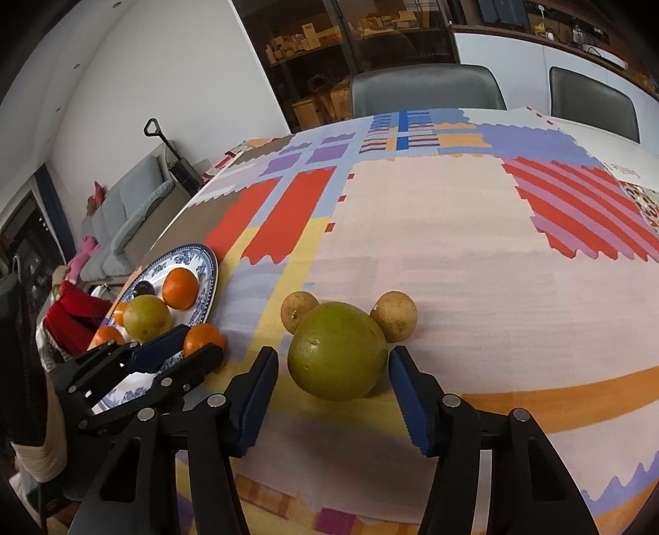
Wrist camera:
Query: Figure out whether point 409,401 or the sofa seen at 123,214 is nearer the camera.
Result: point 409,401
Query: Is the large green fruit seen at 338,349 further back in the scene than point 249,130? Answer yes or no.
Result: no
Query: In this image, which is closer: point 259,398 or point 431,282?
Result: point 259,398
Query: Please report the distance between the lens and point 235,118. I need it in centimeters. Just the number.
Result: 132.8
